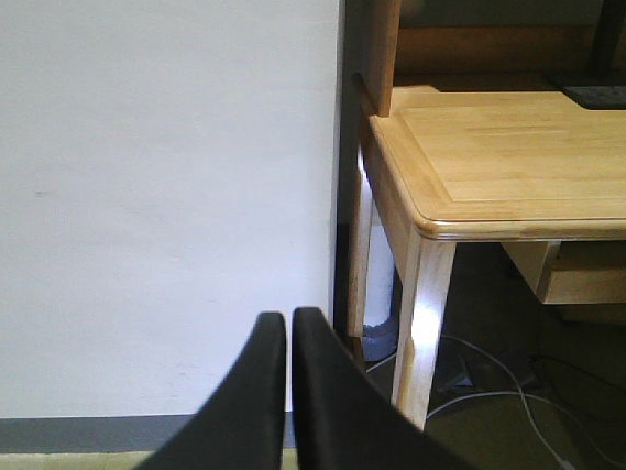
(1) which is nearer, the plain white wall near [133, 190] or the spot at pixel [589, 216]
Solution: spot at pixel [589, 216]
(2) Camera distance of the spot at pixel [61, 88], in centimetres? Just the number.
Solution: 73.7
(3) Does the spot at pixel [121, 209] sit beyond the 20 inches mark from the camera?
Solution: Yes.
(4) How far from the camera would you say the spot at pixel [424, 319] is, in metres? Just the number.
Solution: 0.644
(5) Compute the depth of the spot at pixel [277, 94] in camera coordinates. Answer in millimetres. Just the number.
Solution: 763
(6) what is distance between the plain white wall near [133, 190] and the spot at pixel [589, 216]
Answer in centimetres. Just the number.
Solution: 61.8
